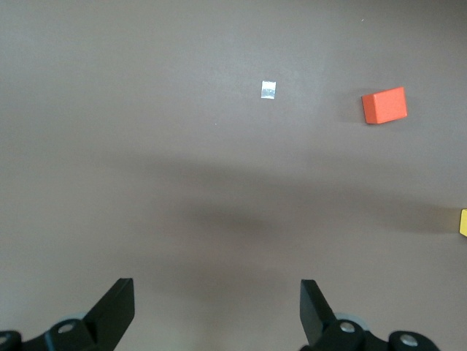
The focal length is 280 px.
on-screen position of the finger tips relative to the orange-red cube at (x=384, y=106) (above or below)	Below.
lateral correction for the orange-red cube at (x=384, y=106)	Right.
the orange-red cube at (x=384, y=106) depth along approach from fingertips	31 centimetres.
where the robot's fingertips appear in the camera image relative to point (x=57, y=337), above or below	Above.
